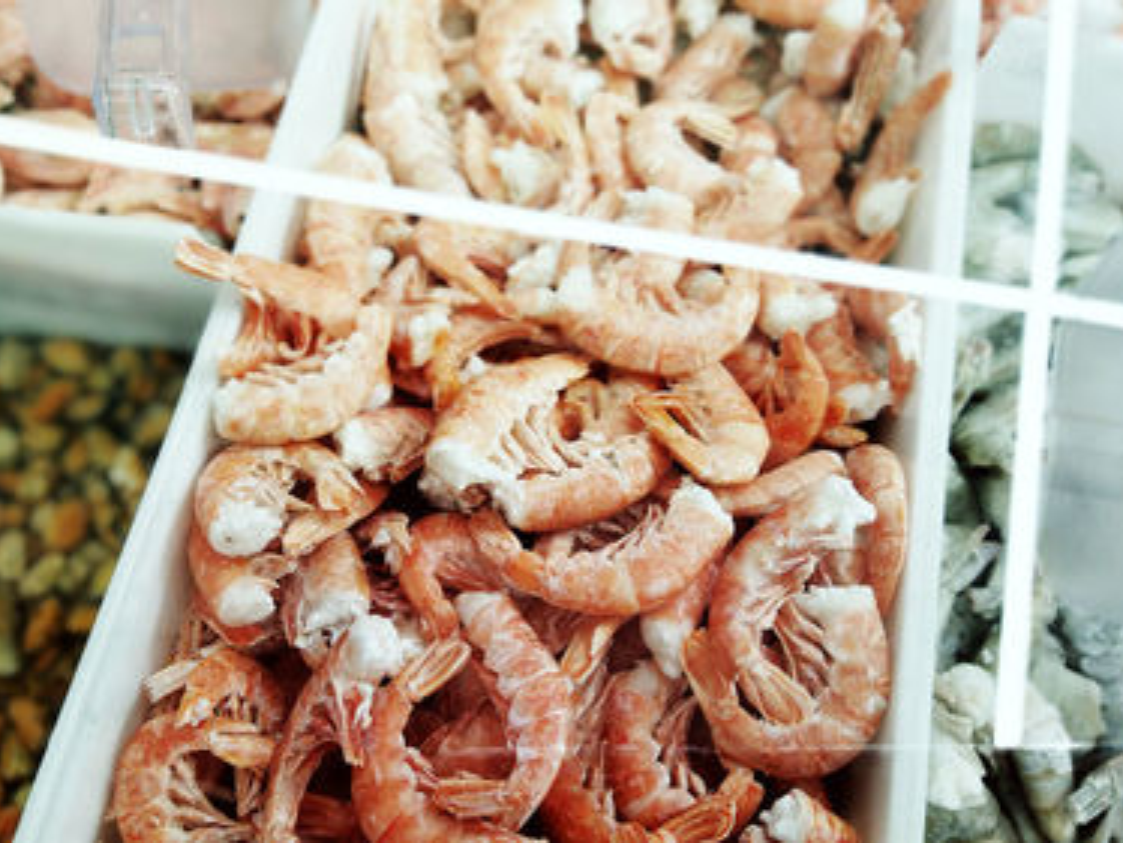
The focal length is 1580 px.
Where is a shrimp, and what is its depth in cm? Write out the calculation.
Pixel: (806, 640)
Edges: (779, 775), (812, 487)
Apparent span = √((812 - 779)² + (775 - 487)²) = 290 px
Real span ≈ 7.0 cm
Depth = focal length · real span / apparent span = 1580 · 7.0 / 290 = 38.1 cm
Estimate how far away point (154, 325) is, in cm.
51.5
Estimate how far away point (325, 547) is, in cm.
40.8
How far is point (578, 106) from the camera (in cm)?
50.1
